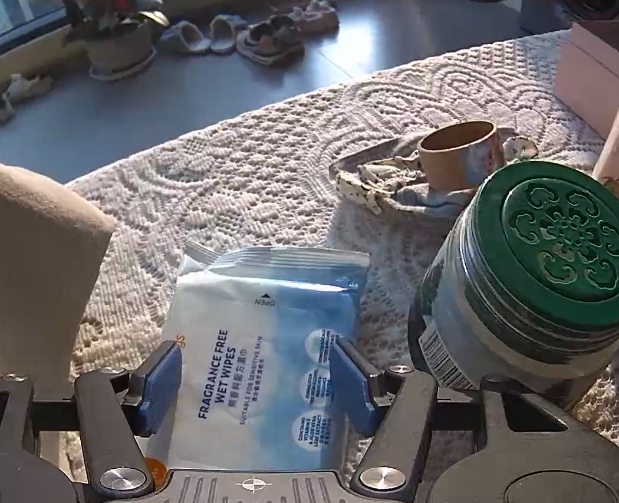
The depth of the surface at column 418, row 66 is 326 mm.
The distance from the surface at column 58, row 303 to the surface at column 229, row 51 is 1521 mm.
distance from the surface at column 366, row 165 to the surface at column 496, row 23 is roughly 1838 mm
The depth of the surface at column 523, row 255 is 113 mm.
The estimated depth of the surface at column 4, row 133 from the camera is 1286 mm.
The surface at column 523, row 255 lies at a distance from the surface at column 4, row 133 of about 1706 mm.
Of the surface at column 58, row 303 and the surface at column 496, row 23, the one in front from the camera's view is the surface at column 58, row 303.
